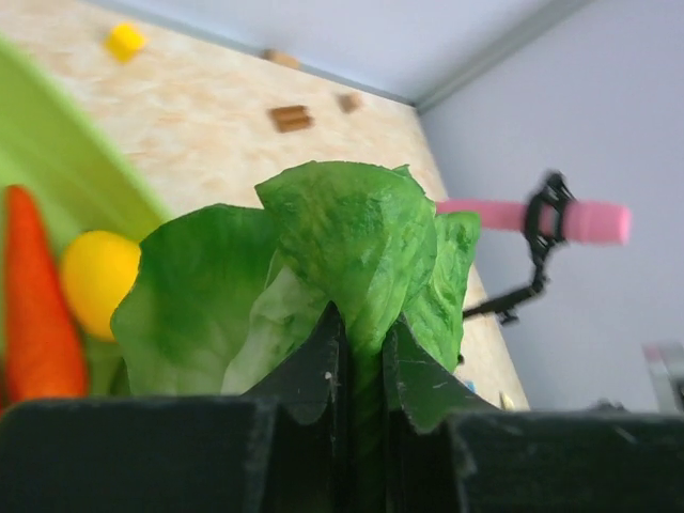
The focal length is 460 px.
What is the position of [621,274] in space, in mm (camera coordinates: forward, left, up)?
(737, -463, -29)

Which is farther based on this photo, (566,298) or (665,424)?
(566,298)

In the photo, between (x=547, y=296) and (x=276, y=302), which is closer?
(x=276, y=302)

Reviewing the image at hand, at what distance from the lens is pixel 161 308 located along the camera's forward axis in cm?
15.5

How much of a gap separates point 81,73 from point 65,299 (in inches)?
9.40

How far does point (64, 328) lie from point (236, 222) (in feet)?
0.749

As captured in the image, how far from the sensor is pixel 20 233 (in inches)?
12.90

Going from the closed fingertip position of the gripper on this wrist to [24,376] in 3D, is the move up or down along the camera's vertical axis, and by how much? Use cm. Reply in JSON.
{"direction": "down", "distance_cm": 5.4}

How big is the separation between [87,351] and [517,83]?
0.801 metres

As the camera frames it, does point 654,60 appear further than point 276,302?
Yes

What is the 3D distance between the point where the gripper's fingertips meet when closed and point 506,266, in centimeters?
77.5

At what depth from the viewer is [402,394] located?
74 millimetres

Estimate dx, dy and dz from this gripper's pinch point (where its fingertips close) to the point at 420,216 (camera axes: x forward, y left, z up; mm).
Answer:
(-29, -13, 30)

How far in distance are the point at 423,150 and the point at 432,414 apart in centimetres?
85.5

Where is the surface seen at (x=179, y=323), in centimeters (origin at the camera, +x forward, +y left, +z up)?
(15.3, 5.3, -2.2)

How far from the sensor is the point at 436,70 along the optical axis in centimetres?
86.6

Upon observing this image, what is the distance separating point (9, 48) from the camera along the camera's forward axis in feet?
1.038

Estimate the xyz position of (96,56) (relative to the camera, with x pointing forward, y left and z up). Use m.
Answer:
(0.458, 0.239, 0.195)

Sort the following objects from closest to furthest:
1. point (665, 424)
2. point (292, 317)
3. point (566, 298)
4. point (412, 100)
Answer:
point (665, 424) → point (292, 317) → point (566, 298) → point (412, 100)

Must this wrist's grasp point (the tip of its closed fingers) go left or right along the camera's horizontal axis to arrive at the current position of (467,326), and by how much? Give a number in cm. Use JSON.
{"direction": "right", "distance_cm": 20.0}

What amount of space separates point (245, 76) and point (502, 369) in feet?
2.015

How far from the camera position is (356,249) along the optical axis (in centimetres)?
10.9

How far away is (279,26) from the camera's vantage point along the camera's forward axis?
0.624 m

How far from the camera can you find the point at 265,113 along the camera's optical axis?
60.0cm

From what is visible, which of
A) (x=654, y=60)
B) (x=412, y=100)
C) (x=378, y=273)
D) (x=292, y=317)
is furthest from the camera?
(x=412, y=100)

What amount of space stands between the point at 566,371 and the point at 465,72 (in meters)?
0.591

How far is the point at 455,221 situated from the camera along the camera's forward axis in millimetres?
166
